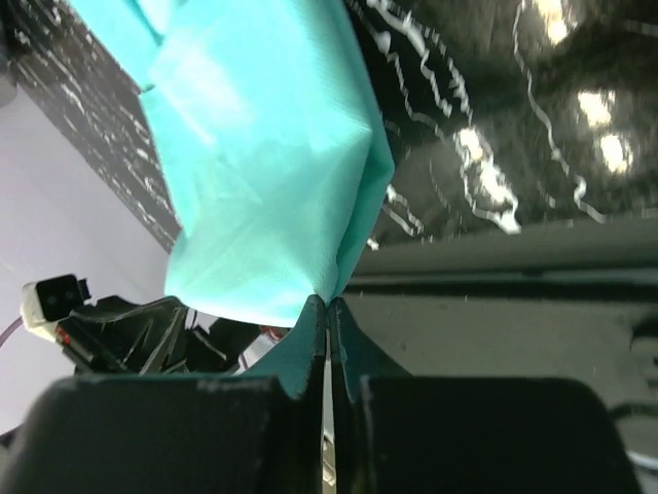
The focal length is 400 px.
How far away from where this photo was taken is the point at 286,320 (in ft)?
0.588

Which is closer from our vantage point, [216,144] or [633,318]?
[633,318]

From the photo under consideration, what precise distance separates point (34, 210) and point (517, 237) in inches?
32.75

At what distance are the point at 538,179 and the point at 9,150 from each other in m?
0.869

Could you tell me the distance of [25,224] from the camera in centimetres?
71.9

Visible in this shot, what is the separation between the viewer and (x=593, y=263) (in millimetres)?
176

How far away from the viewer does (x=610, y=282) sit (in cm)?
17.6

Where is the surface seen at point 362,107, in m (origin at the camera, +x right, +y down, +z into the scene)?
(0.012, -0.059, 0.166)

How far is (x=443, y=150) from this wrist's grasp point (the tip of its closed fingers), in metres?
0.091

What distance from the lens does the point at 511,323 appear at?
0.758 feet

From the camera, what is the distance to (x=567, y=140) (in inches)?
5.66

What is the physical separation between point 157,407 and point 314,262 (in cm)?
13.1

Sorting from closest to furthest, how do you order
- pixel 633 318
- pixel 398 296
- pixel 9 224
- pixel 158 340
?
pixel 633 318 → pixel 398 296 → pixel 158 340 → pixel 9 224

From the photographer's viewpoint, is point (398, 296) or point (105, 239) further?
point (105, 239)

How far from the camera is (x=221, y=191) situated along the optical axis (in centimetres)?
27.1

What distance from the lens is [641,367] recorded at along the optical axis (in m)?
0.183

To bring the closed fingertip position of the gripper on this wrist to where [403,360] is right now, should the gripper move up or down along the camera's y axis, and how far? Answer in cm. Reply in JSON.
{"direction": "down", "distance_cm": 8.1}

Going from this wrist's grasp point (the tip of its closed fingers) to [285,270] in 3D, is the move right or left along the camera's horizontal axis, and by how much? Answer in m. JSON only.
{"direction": "left", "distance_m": 0.020}

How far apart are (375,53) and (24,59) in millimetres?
606

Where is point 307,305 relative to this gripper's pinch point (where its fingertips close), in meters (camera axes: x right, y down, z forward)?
(-0.006, -0.002, -0.017)

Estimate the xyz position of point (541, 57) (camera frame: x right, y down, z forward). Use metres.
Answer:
(0.069, -0.064, 0.131)

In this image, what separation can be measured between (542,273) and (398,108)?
10.7 cm

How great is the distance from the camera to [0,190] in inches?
27.63

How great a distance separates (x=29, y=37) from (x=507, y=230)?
0.576 meters

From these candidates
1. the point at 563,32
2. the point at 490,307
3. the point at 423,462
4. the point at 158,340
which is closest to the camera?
the point at 423,462

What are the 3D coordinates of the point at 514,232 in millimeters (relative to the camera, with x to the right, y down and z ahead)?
(85, -9, 188)

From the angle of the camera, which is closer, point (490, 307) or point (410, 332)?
point (490, 307)
